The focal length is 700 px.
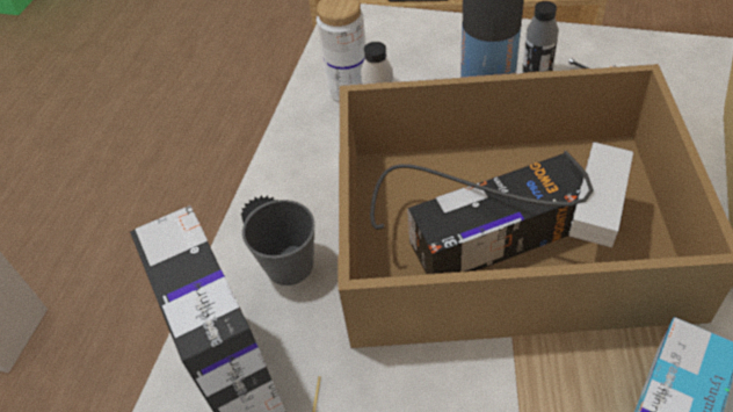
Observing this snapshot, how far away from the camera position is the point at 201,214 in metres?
2.142

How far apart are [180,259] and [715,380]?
1.658ft

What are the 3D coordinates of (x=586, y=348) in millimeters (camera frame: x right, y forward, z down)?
(239, 750, 155)

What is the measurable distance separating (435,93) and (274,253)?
28.2cm

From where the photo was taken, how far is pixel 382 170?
93.9 centimetres

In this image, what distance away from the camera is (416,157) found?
94.8 centimetres

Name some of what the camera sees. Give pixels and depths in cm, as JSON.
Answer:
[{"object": "box", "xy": [682, 403], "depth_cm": 63.2}, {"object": "block", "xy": [604, 195], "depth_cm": 75.5}, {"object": "cup", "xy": [280, 238], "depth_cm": 85.9}]

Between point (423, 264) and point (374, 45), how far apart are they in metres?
0.299

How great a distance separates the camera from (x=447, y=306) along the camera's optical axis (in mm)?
716

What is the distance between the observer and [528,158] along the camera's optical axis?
3.052 ft

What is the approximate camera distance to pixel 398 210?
89.2 cm

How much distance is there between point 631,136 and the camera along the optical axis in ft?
3.082

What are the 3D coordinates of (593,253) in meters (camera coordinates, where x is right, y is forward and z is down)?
(0.271, 0.826, 0.057)

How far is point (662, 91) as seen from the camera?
824 mm

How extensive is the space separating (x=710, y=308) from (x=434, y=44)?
58.1 cm
